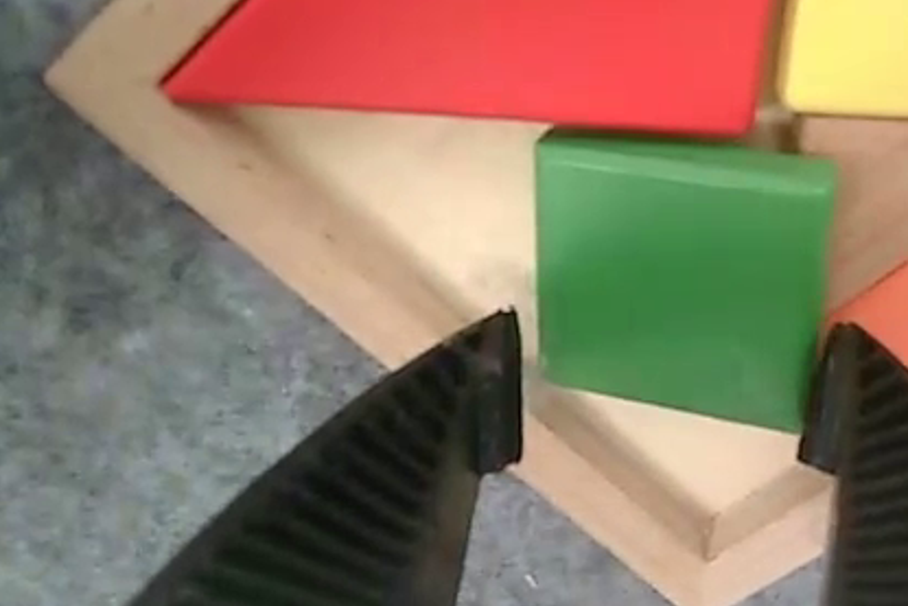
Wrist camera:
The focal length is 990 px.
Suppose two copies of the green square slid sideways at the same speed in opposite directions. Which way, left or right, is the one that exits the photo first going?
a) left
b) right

b) right

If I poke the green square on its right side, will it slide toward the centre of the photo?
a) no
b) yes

b) yes

